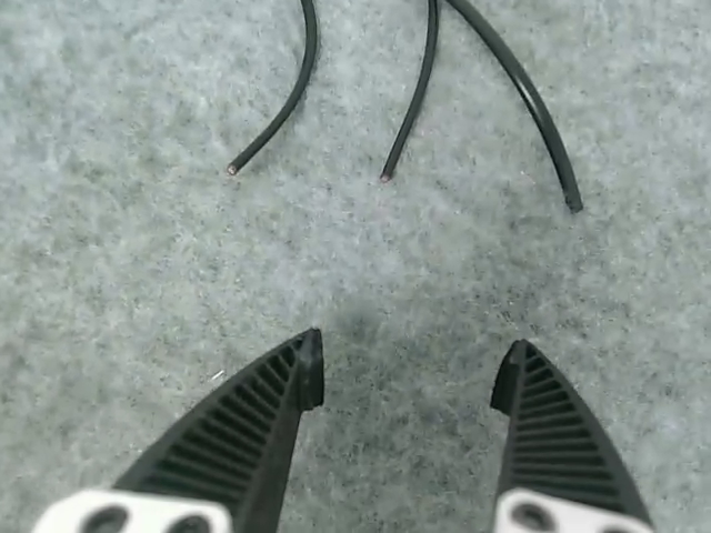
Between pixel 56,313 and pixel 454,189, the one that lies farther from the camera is pixel 454,189.
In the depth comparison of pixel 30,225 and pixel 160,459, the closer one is pixel 160,459.
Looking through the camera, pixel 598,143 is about 0.185 meters away.
